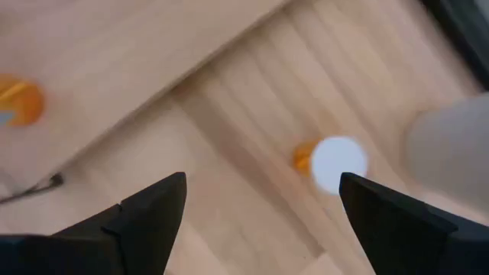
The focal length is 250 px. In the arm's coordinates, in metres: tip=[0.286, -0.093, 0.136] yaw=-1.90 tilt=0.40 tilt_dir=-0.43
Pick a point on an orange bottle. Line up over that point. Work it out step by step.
Orange bottle: at (21, 95)
Where the gripper would land: (246, 162)
Offset right in the picture ≈ -0.172 m
Offset up in the picture ≈ 0.052 m
Picture right, in the arm's axes = (cos(yaw), sin(yaw)) = (cos(-1.90), sin(-1.90)) = (-0.323, -0.946)
Picture up, in the arm's axes = (-sin(yaw), cos(yaw)) = (0.946, -0.323)
Move = offset right × picture right + offset up × picture up = -0.172 × (-0.323, -0.946) + 0.052 × (0.946, -0.323) = (0.105, 0.146) m
New position = tip + move = (0.286, -0.093) + (0.105, 0.146) = (0.391, 0.053) m
Distance to move = √(0.105² + 0.146²) = 0.180 m
Lined up to begin with (within 0.02 m)? 0.180 ≥ 0.02, so no
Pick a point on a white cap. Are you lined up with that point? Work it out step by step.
White cap: at (338, 157)
Where the gripper would land: (246, 162)
Offset right in the picture ≈ 0.071 m
Offset up in the picture ≈ 0.008 m
Picture right, in the arm's axes = (cos(yaw), sin(yaw)) = (cos(-1.90), sin(-1.90)) = (-0.323, -0.946)
Picture up, in the arm's axes = (-sin(yaw), cos(yaw)) = (0.946, -0.323)
Move = offset right × picture right + offset up × picture up = 0.071 × (-0.323, -0.946) + 0.008 × (0.946, -0.323) = (-0.015, -0.070) m
New position = tip + move = (0.286, -0.093) + (-0.015, -0.070) = (0.271, -0.163) m
Distance to move = √((-0.015)² + (-0.070)²) = 0.072 m
Lined up (within 0.02 m)? 0.072 ≥ 0.02, so no
